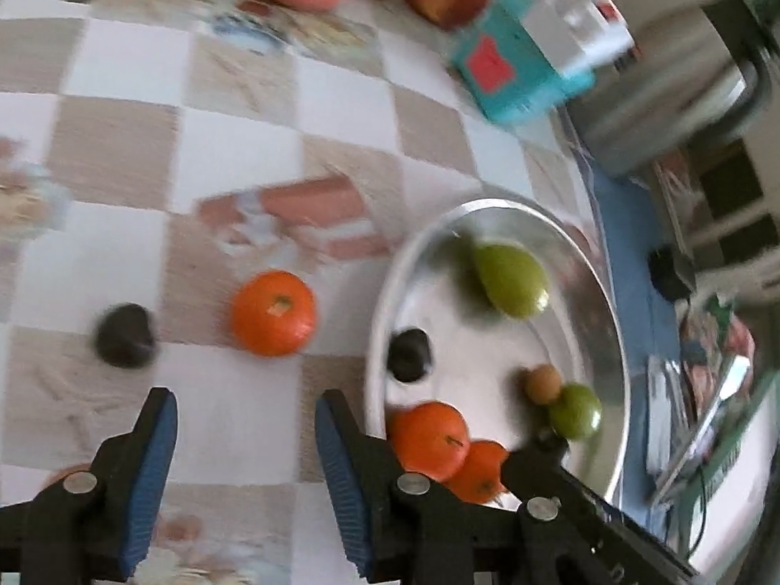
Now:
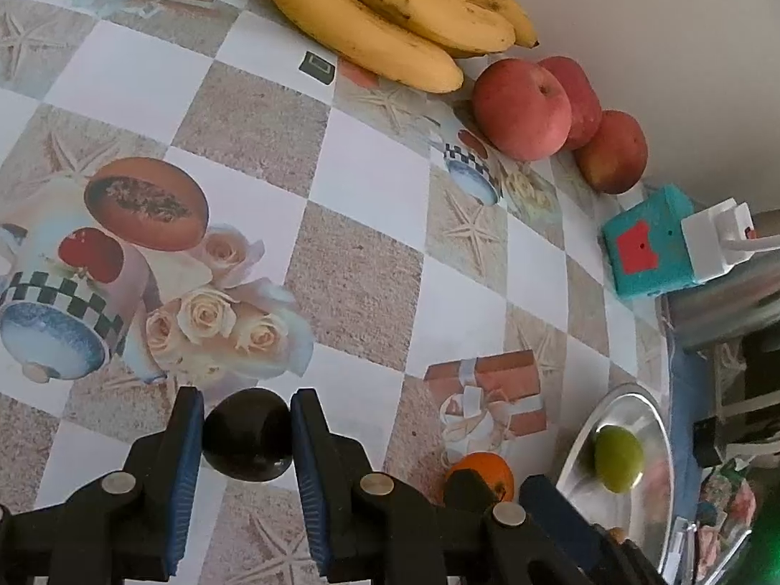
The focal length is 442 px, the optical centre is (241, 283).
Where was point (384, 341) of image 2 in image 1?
[142, 187]
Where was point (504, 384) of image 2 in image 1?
[308, 210]
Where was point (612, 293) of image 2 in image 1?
[476, 118]
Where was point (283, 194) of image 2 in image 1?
[40, 96]
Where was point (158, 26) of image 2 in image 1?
out of view
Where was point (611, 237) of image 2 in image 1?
[462, 64]
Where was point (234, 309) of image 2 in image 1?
[4, 192]
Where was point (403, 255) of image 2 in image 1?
[159, 113]
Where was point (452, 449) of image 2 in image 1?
[242, 277]
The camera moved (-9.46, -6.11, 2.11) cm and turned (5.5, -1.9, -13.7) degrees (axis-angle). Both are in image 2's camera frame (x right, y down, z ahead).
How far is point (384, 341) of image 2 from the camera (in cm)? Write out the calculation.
Same point in image 1: (142, 187)
Lens distortion: small
Corrected for the turn = (142, 187) rotated by (-5.5, 1.9, 13.7) degrees = (179, 212)
Parallax in x = 179 - 384 = -205 px
Pixels from centre = 179 - 241 = -62 px
Depth = (focal length * move right - pixels from centre * move ahead) / parallax = (442 * (-9.46) - (-62) * 2.11) / (-205) = (-4181.32 - (-130.82)) / (-205) = -4050.5 / (-205) = 19.8 cm
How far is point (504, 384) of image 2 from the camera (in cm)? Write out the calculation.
Same point in image 1: (308, 210)
Lens distortion: too large to triangulate
Depth by eye ≈ 20.4 cm
